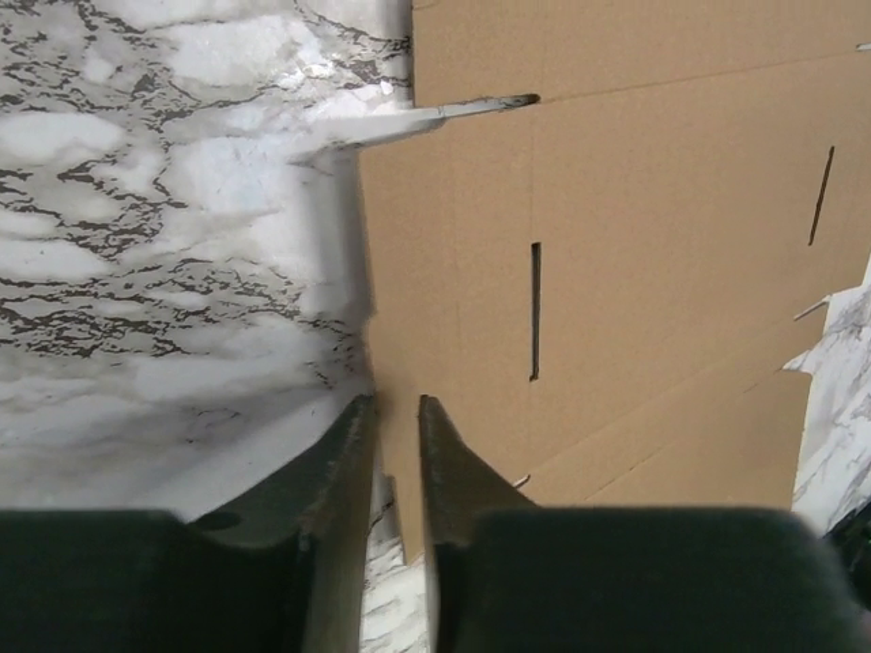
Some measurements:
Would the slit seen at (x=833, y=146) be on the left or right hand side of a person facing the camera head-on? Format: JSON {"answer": "left"}
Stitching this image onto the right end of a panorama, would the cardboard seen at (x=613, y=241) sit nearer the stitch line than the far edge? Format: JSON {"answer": "no"}
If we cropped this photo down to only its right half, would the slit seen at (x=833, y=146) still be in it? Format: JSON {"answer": "yes"}
